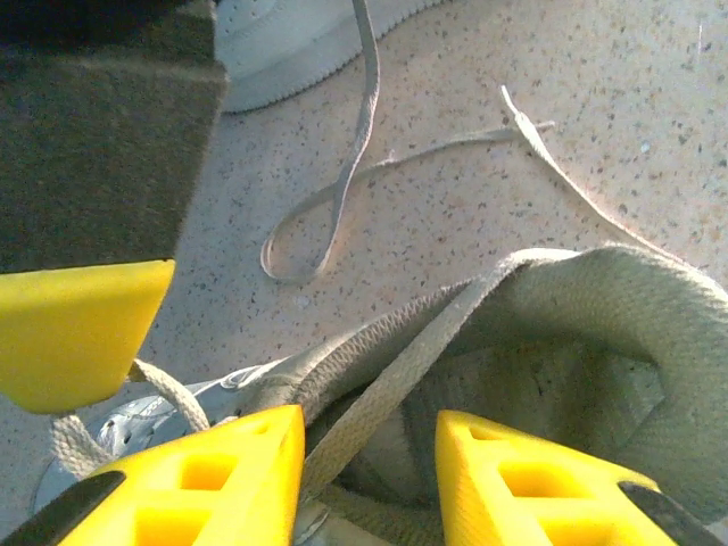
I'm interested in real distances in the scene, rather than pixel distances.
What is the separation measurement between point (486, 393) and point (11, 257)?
5.68 inches

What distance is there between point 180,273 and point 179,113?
0.23m

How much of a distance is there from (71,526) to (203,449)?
2.1 cm

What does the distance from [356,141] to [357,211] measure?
0.04m

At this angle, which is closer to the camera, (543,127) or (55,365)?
(55,365)

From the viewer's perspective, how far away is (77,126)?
6.2 cm

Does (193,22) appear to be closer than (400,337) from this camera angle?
Yes

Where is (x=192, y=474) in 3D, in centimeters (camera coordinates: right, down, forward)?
(-2.8, 3.3, 7.2)

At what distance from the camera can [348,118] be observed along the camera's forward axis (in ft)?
0.85

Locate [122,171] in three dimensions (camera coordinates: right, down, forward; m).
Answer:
(-0.037, -0.015, 0.066)

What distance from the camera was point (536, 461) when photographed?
70 millimetres

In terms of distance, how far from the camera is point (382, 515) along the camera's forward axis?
0.10 metres

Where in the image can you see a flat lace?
(387,387)

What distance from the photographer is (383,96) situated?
25.3 centimetres

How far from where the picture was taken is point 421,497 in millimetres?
129

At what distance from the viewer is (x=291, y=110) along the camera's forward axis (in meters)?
0.28

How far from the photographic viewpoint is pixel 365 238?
0.23 metres

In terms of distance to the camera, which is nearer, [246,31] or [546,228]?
[546,228]
